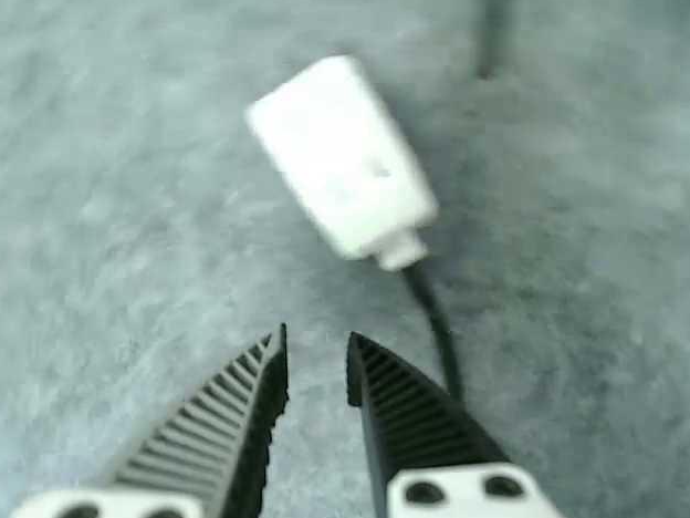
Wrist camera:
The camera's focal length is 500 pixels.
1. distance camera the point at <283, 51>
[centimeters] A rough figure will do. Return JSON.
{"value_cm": 14}
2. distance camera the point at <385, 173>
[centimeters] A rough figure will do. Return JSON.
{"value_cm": 12}
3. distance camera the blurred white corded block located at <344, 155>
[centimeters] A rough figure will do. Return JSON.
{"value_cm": 12}
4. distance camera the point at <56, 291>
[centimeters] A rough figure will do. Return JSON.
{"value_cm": 15}
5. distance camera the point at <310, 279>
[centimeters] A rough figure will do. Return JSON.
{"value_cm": 14}
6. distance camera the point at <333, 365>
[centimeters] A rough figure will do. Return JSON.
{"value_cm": 14}
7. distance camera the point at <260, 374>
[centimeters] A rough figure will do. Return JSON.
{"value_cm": 10}
